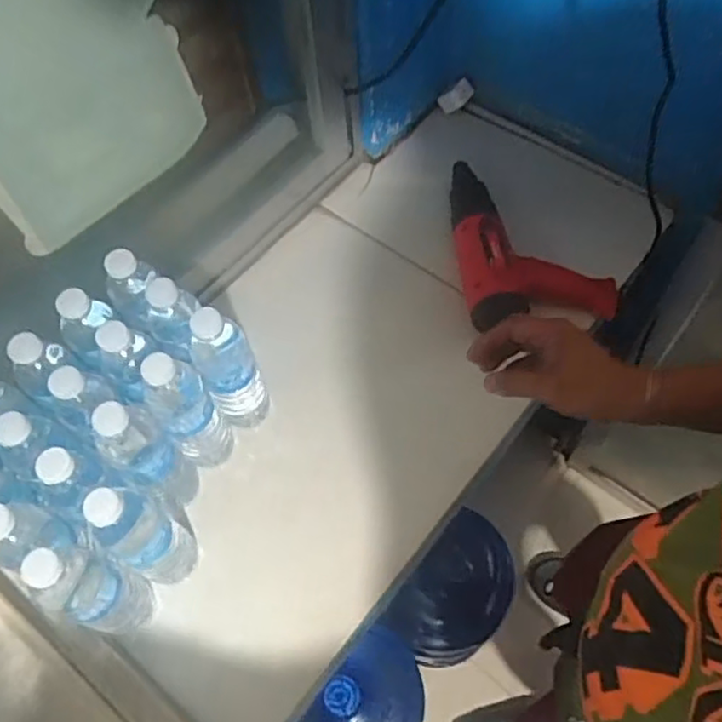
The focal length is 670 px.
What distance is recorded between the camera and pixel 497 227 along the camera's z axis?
934 millimetres

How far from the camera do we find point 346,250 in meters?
1.013

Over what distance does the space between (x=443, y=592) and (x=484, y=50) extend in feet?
3.007

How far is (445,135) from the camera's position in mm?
1157

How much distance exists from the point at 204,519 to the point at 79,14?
1.783 feet

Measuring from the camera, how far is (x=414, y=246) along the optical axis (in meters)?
1.035

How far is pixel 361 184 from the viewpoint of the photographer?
109.6 centimetres

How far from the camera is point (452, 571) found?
1224mm

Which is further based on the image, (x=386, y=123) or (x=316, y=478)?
(x=386, y=123)

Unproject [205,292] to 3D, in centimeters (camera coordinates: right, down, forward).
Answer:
(-21.4, -9.4, 92.7)

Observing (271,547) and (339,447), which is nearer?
(271,547)

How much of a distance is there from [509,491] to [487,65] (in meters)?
1.116

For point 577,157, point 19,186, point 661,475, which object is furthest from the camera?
point 661,475

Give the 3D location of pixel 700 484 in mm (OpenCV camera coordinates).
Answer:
(833, 304, 1650)

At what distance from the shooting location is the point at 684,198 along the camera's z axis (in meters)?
0.964

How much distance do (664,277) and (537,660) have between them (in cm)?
93.6

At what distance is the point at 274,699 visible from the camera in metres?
0.701

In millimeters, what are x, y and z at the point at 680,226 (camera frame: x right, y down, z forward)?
(478, -200, 1005)

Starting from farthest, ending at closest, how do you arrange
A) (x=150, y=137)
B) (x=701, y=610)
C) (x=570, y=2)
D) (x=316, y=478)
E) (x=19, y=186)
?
(x=570, y=2)
(x=316, y=478)
(x=150, y=137)
(x=19, y=186)
(x=701, y=610)

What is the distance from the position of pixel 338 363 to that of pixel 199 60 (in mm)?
676

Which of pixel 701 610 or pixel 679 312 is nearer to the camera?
pixel 701 610

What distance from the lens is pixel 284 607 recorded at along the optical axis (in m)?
0.758

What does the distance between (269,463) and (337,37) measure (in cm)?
63.1
